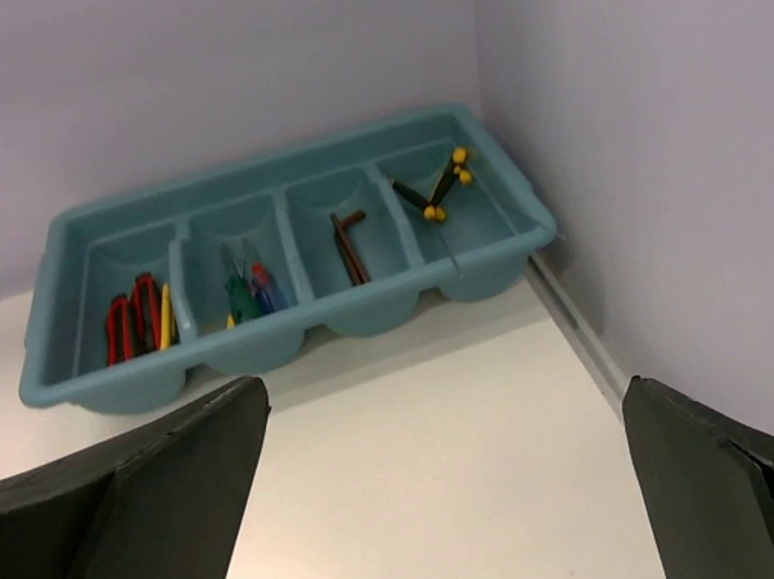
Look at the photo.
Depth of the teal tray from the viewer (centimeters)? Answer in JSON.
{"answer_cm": 73.0}
